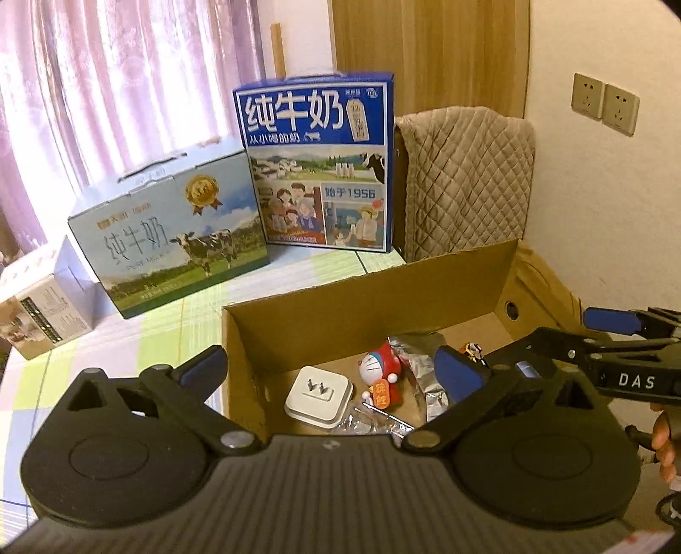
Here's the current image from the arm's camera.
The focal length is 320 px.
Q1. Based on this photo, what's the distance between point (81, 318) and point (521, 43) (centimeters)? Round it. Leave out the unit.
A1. 105

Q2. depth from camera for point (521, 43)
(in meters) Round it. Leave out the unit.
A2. 0.49

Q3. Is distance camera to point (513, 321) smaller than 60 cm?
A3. yes

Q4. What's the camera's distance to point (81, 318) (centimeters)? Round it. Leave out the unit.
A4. 40

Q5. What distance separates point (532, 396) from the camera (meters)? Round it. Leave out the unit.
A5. 0.07

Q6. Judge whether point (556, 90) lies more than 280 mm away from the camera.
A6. yes

